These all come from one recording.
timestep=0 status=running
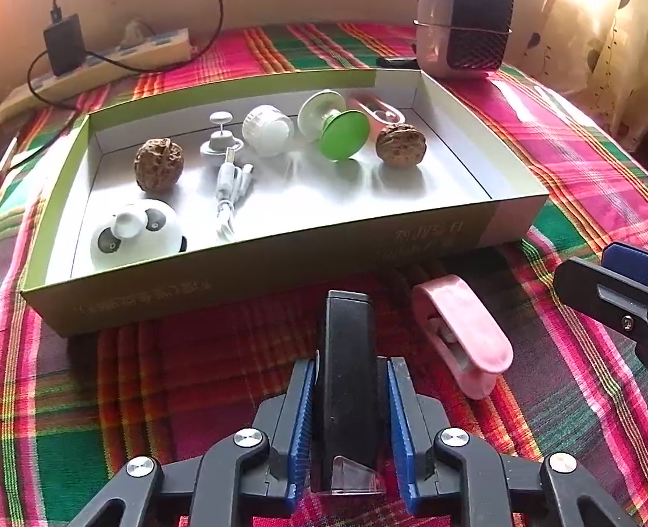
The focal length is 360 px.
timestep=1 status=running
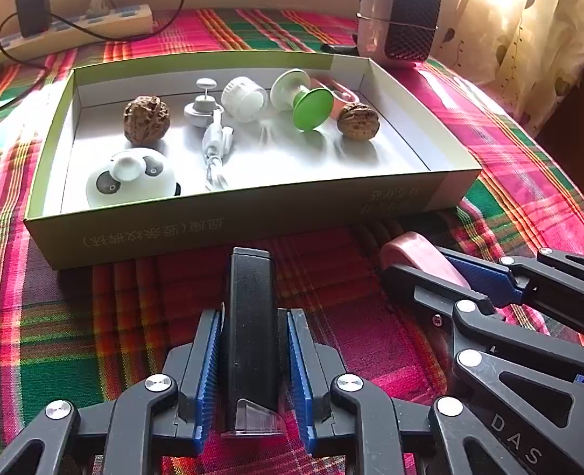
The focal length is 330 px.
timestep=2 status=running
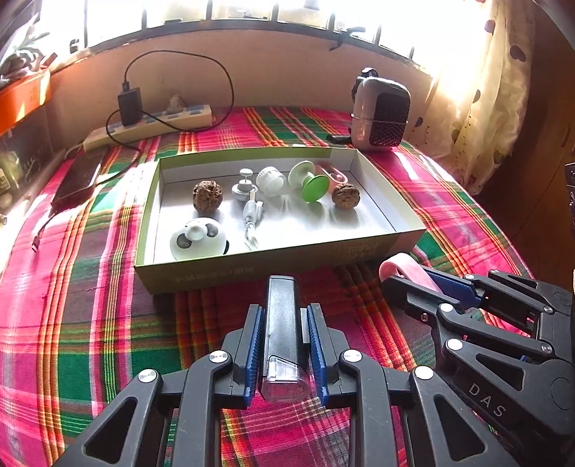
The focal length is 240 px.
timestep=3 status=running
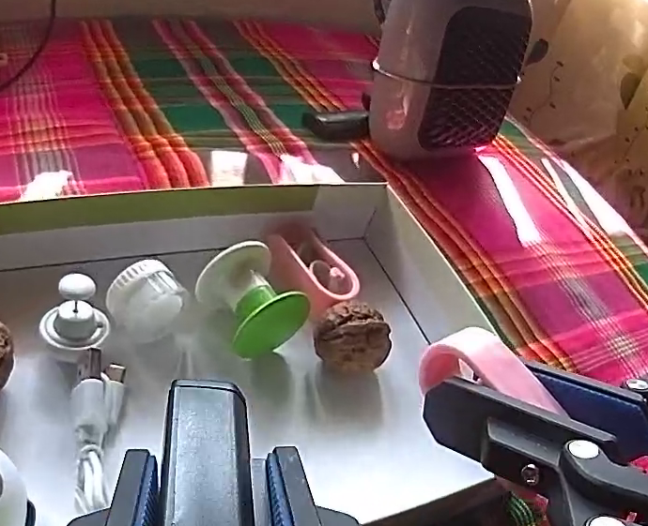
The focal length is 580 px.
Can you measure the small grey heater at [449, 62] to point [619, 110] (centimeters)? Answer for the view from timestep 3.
49.6
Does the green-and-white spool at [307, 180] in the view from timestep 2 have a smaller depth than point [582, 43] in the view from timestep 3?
yes
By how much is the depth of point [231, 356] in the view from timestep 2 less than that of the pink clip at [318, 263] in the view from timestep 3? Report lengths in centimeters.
17.2
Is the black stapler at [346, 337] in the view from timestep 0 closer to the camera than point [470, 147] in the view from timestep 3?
yes
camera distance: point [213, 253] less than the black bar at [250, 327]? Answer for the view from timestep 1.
no
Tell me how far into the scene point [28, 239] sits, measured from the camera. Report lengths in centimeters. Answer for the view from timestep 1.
12.8
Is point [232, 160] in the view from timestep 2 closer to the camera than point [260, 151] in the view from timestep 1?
no
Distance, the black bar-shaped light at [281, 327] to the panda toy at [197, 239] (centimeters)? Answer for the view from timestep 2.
10.2
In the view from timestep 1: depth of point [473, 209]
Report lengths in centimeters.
20.6
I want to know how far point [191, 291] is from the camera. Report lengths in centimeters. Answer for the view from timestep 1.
13.4
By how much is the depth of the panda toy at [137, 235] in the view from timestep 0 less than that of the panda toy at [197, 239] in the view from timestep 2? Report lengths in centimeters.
2.8
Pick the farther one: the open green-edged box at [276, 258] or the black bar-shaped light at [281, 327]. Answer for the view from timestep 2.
open green-edged box
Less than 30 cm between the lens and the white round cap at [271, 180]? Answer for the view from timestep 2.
yes
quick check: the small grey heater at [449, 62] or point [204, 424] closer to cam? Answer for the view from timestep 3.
point [204, 424]
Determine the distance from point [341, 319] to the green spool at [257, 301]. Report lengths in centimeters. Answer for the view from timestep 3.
3.3
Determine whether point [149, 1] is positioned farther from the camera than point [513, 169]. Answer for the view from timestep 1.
yes
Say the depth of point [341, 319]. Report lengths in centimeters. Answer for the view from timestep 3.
21.6
